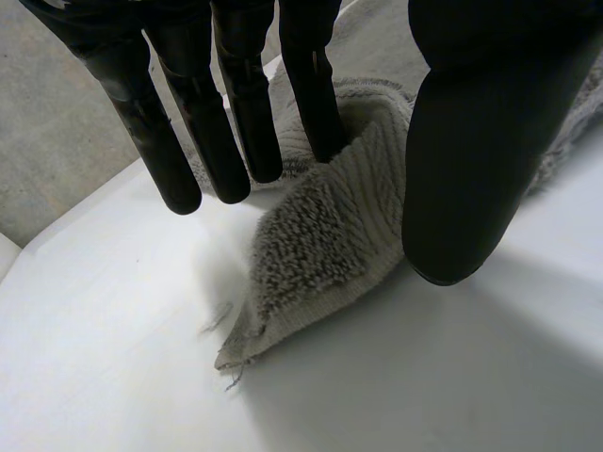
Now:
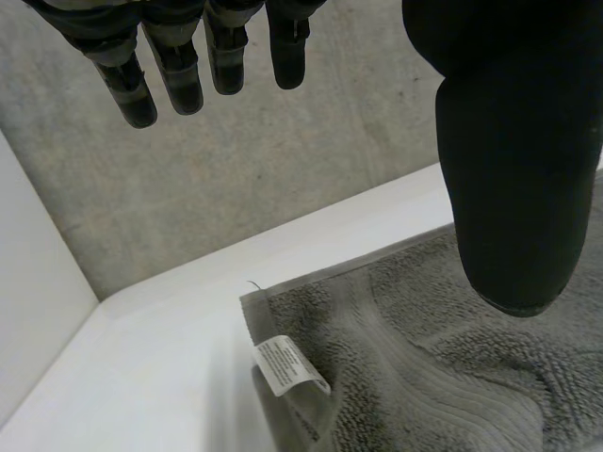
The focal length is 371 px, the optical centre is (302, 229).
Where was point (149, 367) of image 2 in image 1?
[82, 259]
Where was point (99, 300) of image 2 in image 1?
[21, 247]
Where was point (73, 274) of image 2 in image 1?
out of view
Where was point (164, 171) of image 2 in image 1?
[38, 84]
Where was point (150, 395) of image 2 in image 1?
[87, 273]
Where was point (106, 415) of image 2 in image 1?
[48, 306]
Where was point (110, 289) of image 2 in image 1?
[30, 233]
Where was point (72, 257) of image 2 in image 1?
out of view
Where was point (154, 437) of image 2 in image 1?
[97, 294]
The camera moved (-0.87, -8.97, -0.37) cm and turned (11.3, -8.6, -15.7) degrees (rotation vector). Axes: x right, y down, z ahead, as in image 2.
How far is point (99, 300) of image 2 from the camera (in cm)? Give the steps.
Match in image 1: (21, 247)
Lens distortion: small
Without the rotation = (21, 247) rotated by (-11.3, 8.6, 15.7) degrees = (93, 252)
Disparity in y = 252 - 300 = -48 px
Pixels from centre = 252 - 229 = 23 px
Depth = (focal length * move down - pixels from centre * move ahead) / disparity = (371 * (-8.97) - 23 * (-0.37)) / (-48) = (-3327.87 - (-8.51)) / (-48) = -3319.36 / (-48) = 69.2 cm
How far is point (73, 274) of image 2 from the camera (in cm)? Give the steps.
Match in image 1: out of view, so can't triangulate
Depth by eye ≈ 62.2 cm
